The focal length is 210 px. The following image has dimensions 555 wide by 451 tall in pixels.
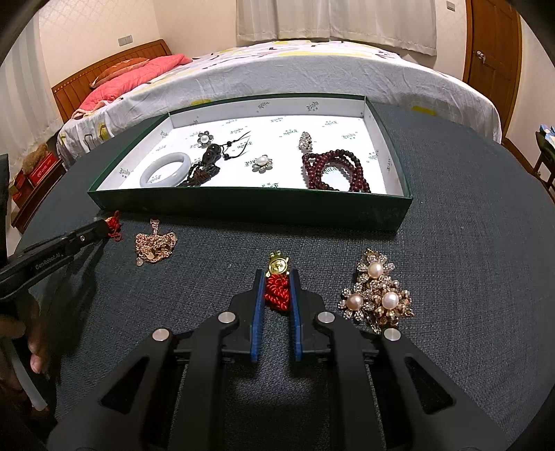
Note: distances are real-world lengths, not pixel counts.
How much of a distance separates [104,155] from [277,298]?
52.3 centimetres

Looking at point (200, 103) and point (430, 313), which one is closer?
point (430, 313)

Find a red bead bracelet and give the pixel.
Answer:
(333,170)

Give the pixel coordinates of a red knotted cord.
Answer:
(276, 293)

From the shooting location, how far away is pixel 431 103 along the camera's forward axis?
0.343 meters

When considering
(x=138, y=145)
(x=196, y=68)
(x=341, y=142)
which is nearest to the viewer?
(x=341, y=142)

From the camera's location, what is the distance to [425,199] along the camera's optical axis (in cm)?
16.3

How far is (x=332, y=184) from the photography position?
180 mm

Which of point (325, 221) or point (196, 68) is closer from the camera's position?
point (325, 221)

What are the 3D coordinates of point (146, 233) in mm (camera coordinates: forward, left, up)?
(173, 122, -9)

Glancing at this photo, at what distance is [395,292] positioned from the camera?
9.7 cm

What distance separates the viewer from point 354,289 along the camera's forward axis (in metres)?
0.114

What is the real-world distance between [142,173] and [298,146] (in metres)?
0.191

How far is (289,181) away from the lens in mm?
188

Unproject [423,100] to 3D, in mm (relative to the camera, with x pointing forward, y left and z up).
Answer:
(347, -339, 287)

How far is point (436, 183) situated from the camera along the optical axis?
17.6 cm

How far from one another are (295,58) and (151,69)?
1.245 m

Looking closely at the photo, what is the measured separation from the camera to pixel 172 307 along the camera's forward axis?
0.126 metres

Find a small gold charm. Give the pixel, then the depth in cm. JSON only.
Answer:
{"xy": [278, 265], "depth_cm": 13.1}

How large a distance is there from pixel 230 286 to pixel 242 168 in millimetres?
125
